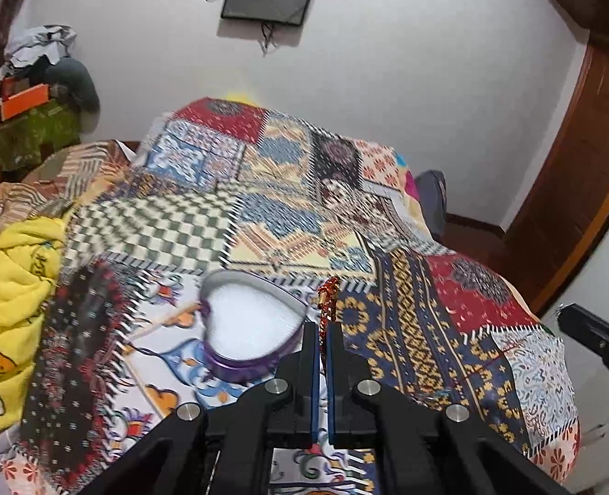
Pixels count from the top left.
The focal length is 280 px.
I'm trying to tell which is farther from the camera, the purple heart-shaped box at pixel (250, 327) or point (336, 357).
The purple heart-shaped box at pixel (250, 327)
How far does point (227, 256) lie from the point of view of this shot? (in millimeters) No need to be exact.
Approx. 313 millimeters
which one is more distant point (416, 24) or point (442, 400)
Point (416, 24)
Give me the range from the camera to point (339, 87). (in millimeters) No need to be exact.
Approx. 1312 millimeters
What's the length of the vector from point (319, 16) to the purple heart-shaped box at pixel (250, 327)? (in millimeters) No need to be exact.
Approx. 1465 millimeters
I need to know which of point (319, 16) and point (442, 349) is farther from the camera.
Point (319, 16)
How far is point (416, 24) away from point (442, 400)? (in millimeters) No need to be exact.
Approx. 1637 millimeters
